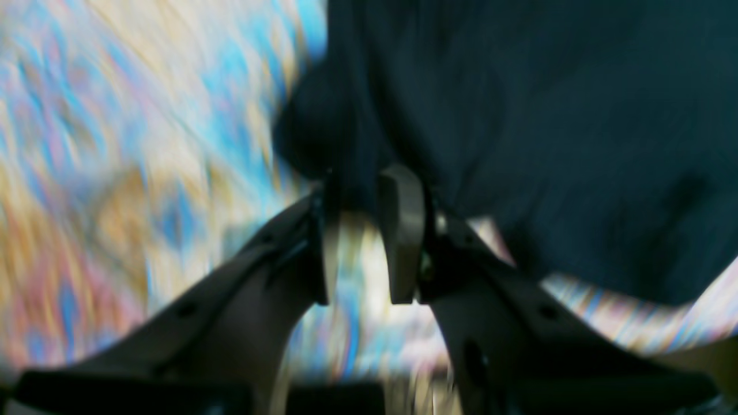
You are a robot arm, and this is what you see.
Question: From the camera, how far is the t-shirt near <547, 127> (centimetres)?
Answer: 19.9 centimetres

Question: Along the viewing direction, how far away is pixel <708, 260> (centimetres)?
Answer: 21.7 centimetres

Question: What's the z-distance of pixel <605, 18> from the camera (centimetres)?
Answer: 19.6 centimetres

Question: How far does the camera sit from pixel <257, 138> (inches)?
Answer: 7.0 inches

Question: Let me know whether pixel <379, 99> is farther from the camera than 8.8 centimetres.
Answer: yep

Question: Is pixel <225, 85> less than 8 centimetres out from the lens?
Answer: nope

